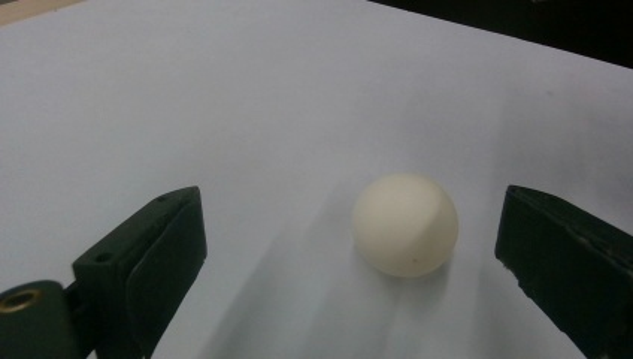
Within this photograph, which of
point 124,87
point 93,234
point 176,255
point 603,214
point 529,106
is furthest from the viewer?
point 529,106

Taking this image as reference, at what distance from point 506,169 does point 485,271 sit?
0.240 feet

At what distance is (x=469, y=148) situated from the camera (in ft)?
0.644

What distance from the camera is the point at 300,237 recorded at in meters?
0.146

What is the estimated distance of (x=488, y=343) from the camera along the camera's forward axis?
0.121m

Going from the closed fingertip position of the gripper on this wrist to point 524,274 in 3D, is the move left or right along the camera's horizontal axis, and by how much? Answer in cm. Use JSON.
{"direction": "right", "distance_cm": 3.8}

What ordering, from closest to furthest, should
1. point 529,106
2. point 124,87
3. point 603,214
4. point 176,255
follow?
point 176,255, point 603,214, point 124,87, point 529,106

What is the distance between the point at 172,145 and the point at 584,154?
249 millimetres

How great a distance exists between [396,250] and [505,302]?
0.060 metres

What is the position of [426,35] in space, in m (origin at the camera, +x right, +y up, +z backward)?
(0.101, 0.134, -0.299)

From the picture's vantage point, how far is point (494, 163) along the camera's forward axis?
0.189 metres

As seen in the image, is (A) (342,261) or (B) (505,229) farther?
(A) (342,261)

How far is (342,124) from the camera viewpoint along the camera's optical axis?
0.202 metres

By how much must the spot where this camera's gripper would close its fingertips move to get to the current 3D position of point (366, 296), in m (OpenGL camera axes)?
(0.010, -0.039, -0.016)

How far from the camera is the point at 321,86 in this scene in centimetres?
22.9

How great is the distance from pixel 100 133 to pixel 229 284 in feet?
0.397

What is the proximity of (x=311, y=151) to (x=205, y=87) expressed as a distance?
0.302ft

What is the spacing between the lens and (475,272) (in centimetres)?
14.1

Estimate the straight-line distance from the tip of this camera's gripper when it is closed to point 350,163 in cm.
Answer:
6.9

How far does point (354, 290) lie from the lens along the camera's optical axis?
0.131m

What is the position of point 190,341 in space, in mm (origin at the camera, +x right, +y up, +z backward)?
(-45, -57, -114)

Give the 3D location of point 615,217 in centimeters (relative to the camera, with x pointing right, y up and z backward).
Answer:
(15.7, -2.0, -16.9)

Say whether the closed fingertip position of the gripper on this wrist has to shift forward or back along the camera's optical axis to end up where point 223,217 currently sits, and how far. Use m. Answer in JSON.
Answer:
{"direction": "forward", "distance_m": 0.036}

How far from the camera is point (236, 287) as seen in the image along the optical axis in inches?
5.05

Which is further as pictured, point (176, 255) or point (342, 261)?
point (342, 261)

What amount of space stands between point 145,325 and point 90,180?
12.5 cm

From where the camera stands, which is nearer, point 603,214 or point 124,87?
point 603,214
